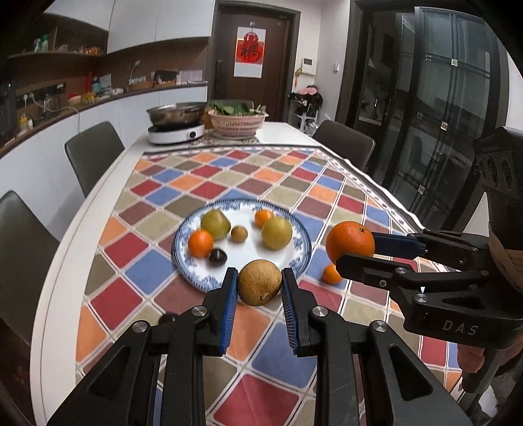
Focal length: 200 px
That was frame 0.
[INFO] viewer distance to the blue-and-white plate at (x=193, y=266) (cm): 27
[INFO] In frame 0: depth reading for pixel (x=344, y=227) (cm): 14
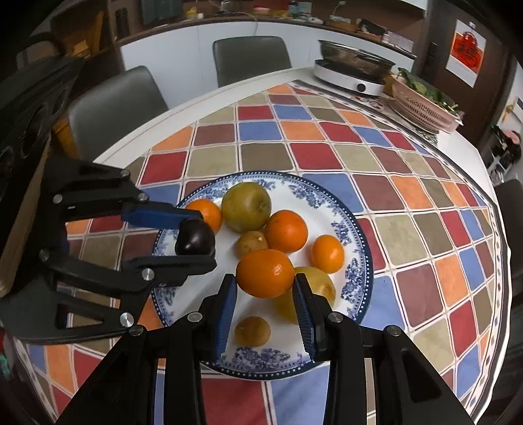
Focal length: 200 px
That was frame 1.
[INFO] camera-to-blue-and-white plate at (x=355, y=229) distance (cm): 20
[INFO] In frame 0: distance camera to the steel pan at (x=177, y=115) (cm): 63
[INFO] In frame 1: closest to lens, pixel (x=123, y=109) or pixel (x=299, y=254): pixel (x=299, y=254)
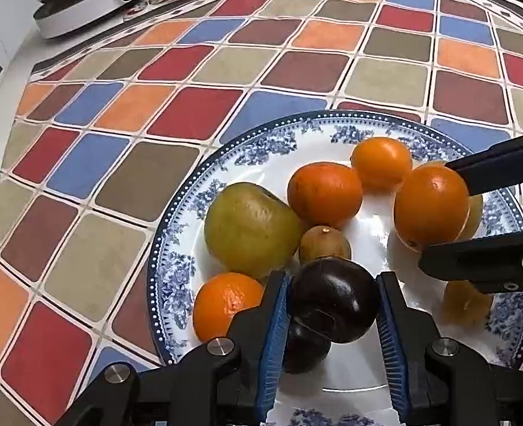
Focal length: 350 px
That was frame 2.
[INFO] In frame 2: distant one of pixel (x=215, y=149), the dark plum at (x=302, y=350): pixel (x=215, y=149)
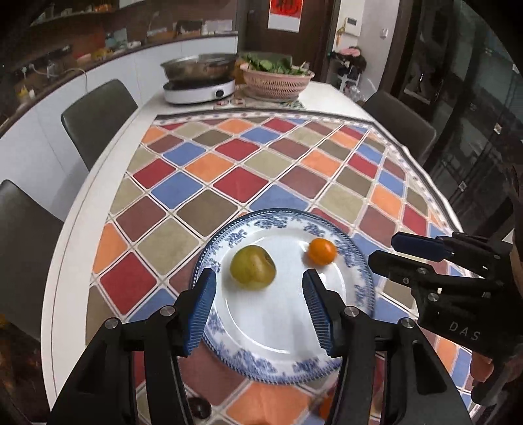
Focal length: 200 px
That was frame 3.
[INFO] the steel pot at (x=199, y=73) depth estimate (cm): 45
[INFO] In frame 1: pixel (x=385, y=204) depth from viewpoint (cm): 24
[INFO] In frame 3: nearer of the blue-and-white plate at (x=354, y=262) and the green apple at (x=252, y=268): green apple
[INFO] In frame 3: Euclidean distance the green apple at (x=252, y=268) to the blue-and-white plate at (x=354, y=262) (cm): 14
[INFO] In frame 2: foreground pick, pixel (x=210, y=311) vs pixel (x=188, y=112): pixel (x=210, y=311)
